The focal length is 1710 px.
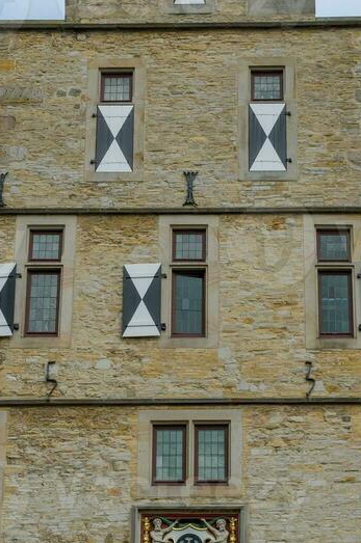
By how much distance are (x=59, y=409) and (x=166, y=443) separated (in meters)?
1.42

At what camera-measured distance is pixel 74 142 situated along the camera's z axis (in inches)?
906

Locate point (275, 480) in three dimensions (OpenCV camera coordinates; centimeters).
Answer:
(116, 257, 2098)

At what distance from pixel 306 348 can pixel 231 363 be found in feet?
3.20

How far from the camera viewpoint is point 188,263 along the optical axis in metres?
22.2

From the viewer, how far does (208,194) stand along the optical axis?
22.6 meters

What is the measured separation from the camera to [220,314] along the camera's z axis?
21865mm

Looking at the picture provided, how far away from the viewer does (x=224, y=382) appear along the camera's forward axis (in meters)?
21.5

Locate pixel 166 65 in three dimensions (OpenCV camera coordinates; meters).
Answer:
(-0.19, -2.82, 23.39)

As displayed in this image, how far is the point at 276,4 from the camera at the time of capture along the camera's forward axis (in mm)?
23740

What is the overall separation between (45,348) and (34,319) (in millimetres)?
475

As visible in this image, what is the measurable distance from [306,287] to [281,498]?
112 inches

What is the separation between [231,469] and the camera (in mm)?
21083

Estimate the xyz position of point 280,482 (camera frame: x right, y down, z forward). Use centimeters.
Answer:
(122, 259, 2096)

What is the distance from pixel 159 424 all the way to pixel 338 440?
2236 millimetres

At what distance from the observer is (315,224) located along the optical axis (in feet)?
73.3

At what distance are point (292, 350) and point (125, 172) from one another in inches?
131

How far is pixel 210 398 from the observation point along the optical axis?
21420 mm
